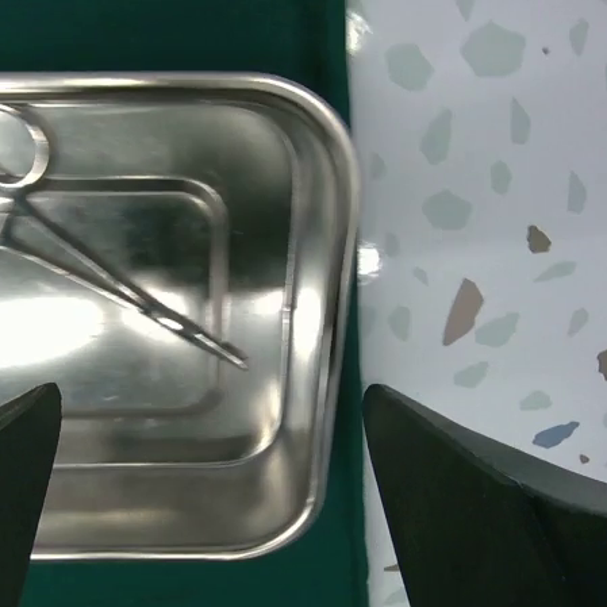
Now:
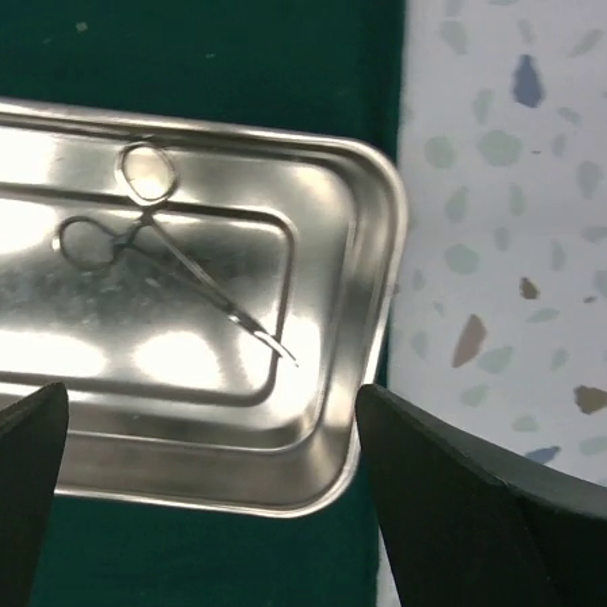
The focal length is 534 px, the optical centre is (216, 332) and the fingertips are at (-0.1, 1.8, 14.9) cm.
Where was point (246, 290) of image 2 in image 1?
[166, 282]
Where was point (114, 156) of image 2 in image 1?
out of view
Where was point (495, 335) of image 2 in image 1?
[495, 301]
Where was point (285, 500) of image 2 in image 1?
[244, 536]
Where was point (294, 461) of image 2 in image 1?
[254, 477]
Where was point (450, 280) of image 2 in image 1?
[434, 239]
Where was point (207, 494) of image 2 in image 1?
[146, 540]
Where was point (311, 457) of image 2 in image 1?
[275, 470]
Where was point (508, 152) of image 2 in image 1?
[507, 54]
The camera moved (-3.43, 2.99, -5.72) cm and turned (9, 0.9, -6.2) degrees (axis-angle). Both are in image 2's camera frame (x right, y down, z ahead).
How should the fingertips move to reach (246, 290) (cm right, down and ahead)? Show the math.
Same point in image 1: (166, 282)
Lens distortion: small
Without the rotation = (166, 282) rotated by (-9, -0.9, 6.2) degrees = (159, 360)
Shift in x = 159 − 246 = -87 px
Pixels from centre = 159 − 216 = -57 px
Depth = (focal length × move right − pixels from centre × move ahead) / shift = (534 × (-3.43) − (-57) × (-5.72)) / (-87) = (-1831.62 − 326.04) / (-87) = -2157.66 / (-87) = 24.8 cm
Right of the camera = (x − centre x) × depth / focal length = (246 − 216) × 24.8 / 534 = 1.4 cm
Down from the camera = (y − centre y) × depth / focal length = (290 − 332) × 24.8 / 534 = -2.0 cm
Offset = (right, down, depth) − fingertips = (1.4, -2.0, 24.8) − (-0.1, 1.8, 14.9) = (1.5, -3.8, 9.9) cm
Between the fingers? no
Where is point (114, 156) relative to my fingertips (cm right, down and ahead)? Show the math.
Same point in image 1: out of view, so can't triangulate
Estimated depth ≈ 23.1 cm
Right of the camera = (x − centre x) × depth / focal length = (114 − 216) × 23.1 / 534 = -4.4 cm
Down from the camera = (y − centre y) × depth / focal length = (156 − 332) × 23.1 / 534 = -7.6 cm
Offset = (right, down, depth) − fingertips = (-4.4, -7.6, 23.1) − (-0.1, 1.8, 14.9) = (-4.3, -9.4, 8.2) cm
Between the fingers? no
